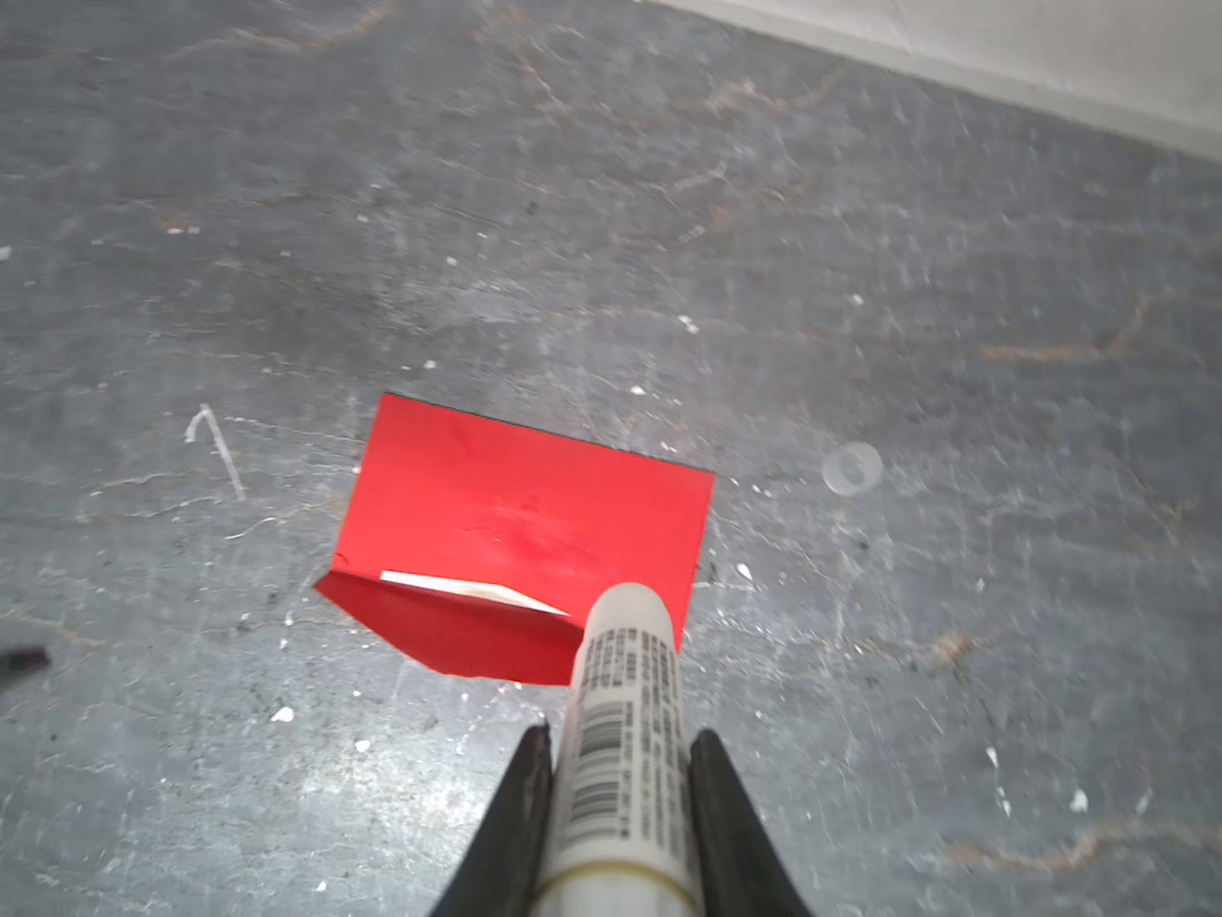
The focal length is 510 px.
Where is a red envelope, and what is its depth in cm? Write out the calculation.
Pixel: (497, 520)
Edge pixels: (347, 516), (688, 599)
Apparent size = sqrt((688 - 347)^2 + (599 - 516)^2) = 351 px
Actual size: about 21.8 cm
Depth = focal length * actual size / apparent size = 510 * 21.8 / 351 = 31.7 cm
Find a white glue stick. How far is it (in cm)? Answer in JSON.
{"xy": [619, 864], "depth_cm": 6.3}
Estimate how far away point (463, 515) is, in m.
0.320
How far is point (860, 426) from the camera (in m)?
0.316
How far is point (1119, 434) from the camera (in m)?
0.307
